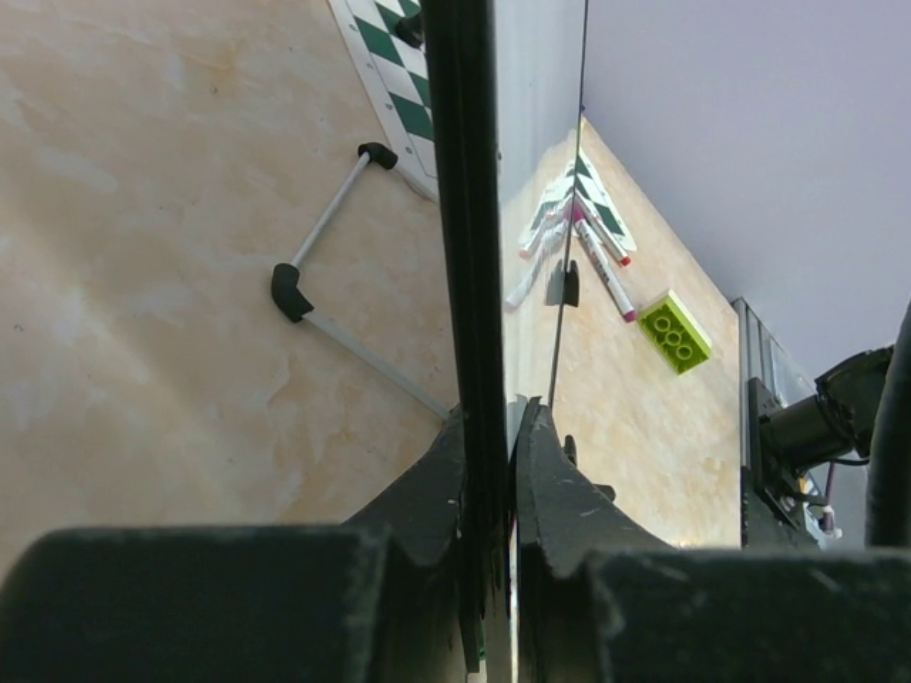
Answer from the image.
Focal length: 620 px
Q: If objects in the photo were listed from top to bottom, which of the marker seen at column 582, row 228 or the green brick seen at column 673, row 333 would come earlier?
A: the marker
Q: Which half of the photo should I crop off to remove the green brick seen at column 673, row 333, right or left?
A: right
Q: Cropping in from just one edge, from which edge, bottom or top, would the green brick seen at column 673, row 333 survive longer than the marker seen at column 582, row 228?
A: top
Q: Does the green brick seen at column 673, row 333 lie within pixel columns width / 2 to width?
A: yes
